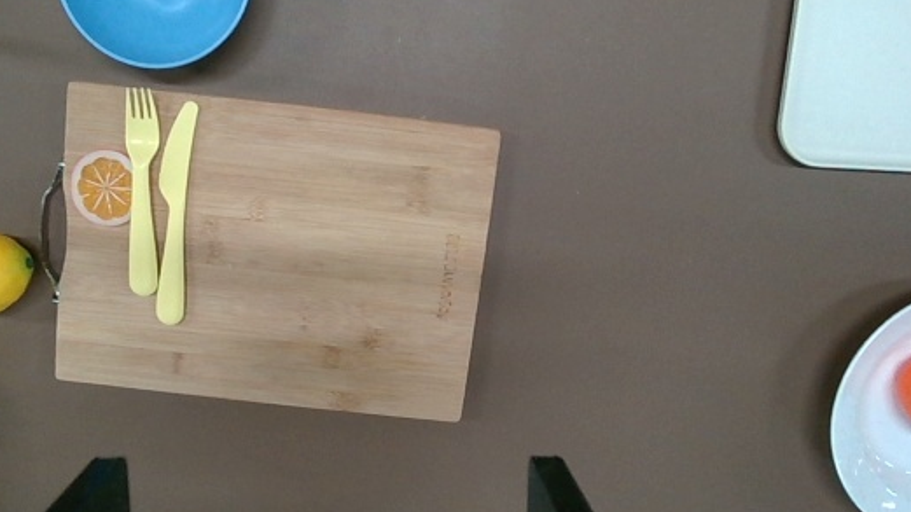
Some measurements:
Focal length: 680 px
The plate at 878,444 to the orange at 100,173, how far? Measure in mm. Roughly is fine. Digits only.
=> 666
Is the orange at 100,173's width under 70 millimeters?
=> Yes
